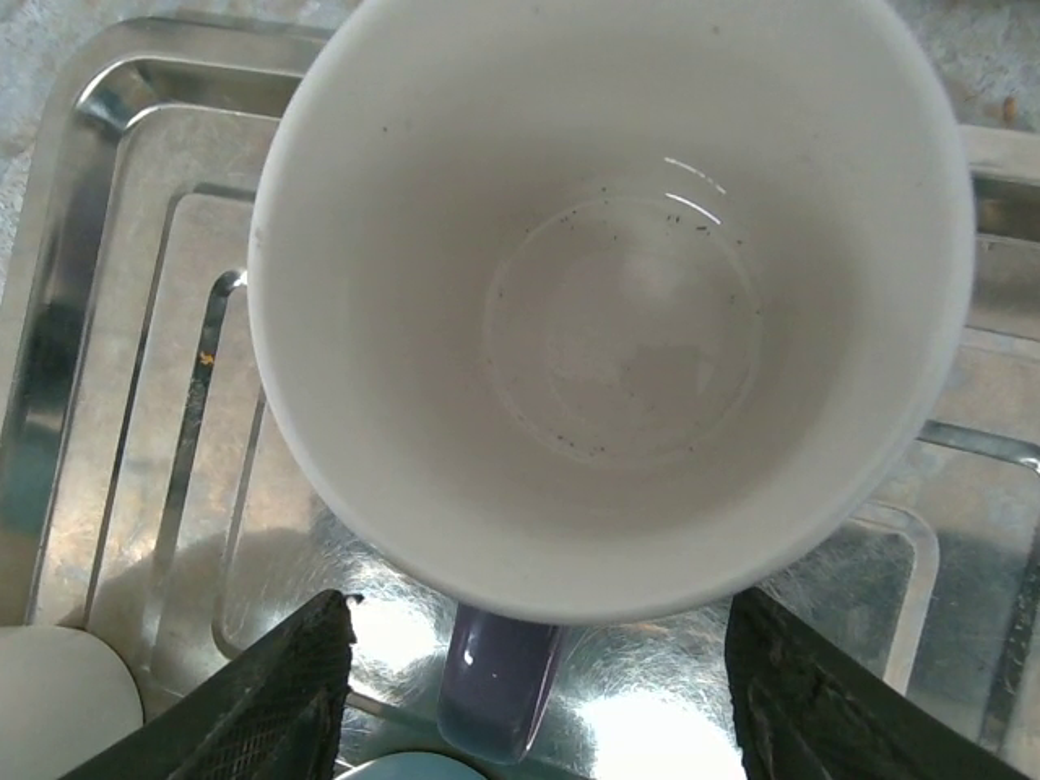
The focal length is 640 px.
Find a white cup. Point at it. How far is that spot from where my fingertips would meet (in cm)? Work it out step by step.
Where the fingertips would meet: pixel (539, 623), depth ~ 9.5 cm
White cup: pixel (611, 272), depth ~ 15.9 cm
Ahead = object depth - fingertip depth = 15.9 - 9.5 = 6.4 cm
Right of the fingertips ~ 1.9 cm
Down from the fingertips ~ -6.4 cm
Total distance = sqrt(ahead**2 + right**2 + down**2) = sqrt(6.4**2 + 1.9**2 + (-6.4)**2) = 9.2 cm
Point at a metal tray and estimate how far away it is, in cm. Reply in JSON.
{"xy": [164, 527], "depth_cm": 18.8}
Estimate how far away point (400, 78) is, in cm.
8.8
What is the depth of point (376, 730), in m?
0.172
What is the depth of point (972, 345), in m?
0.143
